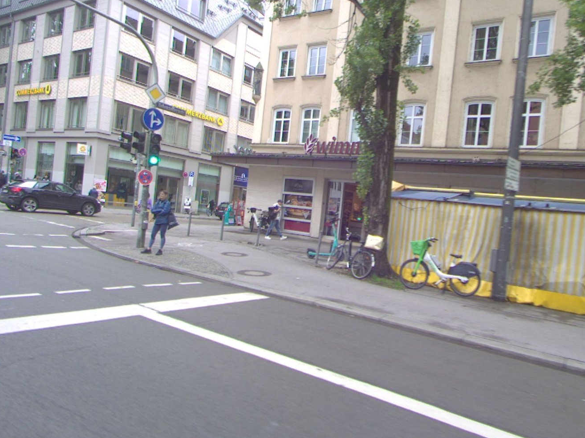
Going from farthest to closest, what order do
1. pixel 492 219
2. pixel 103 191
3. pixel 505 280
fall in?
pixel 103 191 → pixel 492 219 → pixel 505 280

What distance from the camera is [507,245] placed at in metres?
8.82

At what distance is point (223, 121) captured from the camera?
40492 mm

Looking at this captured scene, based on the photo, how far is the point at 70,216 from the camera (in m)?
22.8

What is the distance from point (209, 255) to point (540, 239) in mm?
8473

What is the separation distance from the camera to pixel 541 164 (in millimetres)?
13309

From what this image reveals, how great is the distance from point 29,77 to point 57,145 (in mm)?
8169

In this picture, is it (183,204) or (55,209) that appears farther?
(183,204)

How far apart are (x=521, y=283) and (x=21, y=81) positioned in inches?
1701

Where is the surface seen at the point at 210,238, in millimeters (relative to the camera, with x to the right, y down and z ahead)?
(-3226, 737, 17875)

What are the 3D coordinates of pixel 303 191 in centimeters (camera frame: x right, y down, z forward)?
(57, -128, 2077)

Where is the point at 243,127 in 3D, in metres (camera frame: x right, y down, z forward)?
(-4.55, -8.38, 42.57)

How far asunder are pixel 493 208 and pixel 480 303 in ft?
7.90

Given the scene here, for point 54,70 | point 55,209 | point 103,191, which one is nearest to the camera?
point 55,209

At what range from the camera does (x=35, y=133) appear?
36881 mm

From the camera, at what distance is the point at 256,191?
22579 mm

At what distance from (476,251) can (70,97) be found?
108 ft

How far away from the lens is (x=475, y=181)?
626 inches

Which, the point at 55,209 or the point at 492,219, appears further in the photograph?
the point at 55,209

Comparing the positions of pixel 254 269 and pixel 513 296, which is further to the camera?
pixel 254 269

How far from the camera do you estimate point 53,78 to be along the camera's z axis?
36.2 metres

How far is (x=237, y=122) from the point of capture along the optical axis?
4192 cm

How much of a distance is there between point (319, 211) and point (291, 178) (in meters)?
2.28
